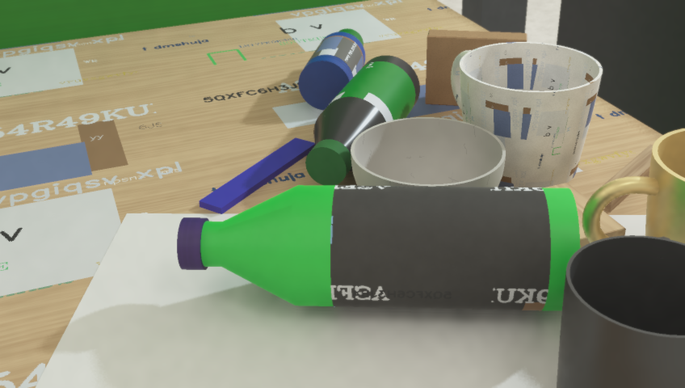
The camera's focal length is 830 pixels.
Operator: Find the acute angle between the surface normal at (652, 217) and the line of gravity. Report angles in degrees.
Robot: 84
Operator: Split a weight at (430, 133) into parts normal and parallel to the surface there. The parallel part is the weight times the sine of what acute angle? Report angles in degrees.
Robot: 82
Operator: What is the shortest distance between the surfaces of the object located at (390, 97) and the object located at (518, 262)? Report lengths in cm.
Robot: 7.3
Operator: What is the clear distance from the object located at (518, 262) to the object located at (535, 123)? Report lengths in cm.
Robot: 8.8
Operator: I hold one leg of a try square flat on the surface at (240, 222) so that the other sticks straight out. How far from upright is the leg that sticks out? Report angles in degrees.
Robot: 31
